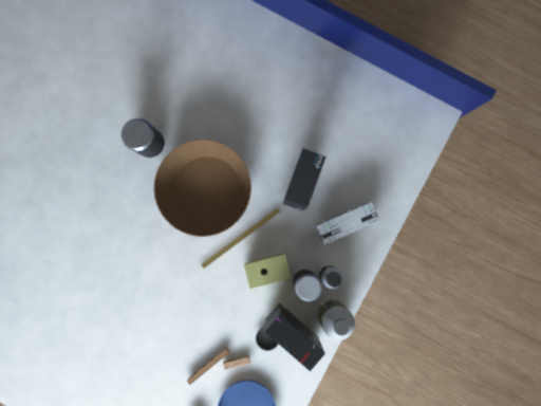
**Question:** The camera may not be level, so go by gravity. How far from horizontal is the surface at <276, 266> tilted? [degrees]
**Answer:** 0

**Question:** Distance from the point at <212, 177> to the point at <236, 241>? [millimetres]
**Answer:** 152

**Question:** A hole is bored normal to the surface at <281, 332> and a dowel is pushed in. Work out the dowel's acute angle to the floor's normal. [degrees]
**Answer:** 0

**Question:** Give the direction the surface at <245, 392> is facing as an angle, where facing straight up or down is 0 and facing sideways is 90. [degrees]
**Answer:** 0

